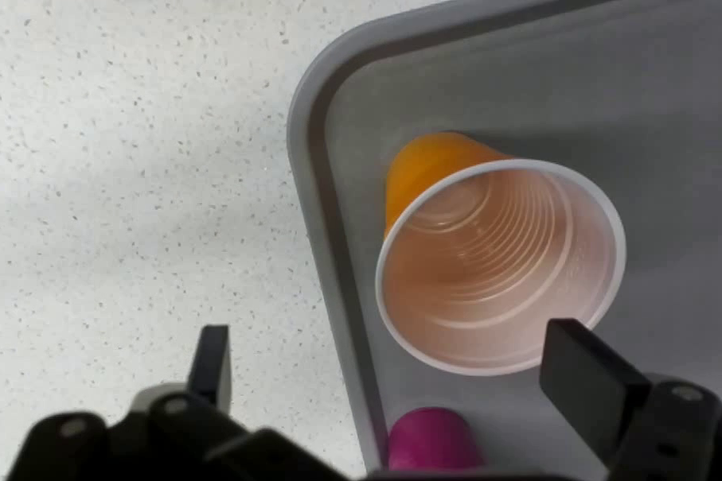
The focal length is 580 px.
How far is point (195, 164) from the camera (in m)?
0.334
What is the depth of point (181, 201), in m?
0.345
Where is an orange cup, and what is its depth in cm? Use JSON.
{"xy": [499, 269], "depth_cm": 28.8}
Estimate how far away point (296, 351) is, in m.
0.391
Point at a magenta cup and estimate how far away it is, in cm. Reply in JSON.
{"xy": [433, 442], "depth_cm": 38.2}
